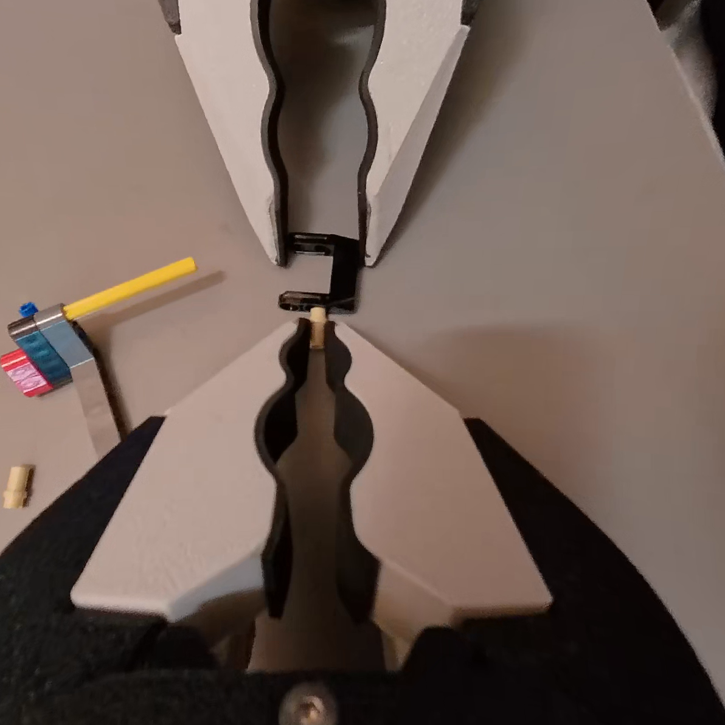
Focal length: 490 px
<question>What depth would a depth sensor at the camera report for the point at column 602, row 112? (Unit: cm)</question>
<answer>18.0</answer>
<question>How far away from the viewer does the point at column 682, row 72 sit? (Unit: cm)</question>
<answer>20.4</answer>
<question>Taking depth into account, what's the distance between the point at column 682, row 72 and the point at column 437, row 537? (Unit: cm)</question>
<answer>21.7</answer>
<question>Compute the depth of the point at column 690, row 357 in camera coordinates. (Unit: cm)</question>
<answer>15.7</answer>
